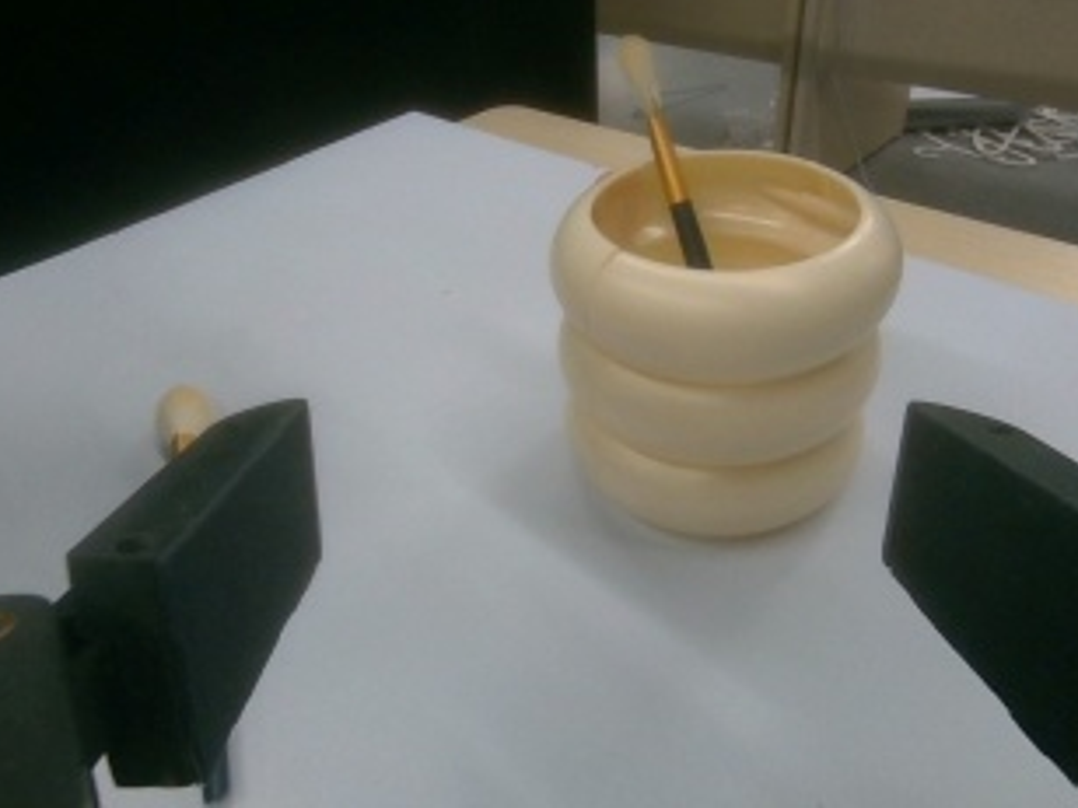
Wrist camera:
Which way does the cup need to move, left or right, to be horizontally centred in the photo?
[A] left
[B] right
[A]
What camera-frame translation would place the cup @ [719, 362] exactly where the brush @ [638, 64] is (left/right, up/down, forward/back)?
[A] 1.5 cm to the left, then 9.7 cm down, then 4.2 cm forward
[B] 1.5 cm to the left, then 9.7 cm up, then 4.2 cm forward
[B]
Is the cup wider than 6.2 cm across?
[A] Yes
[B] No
[A]
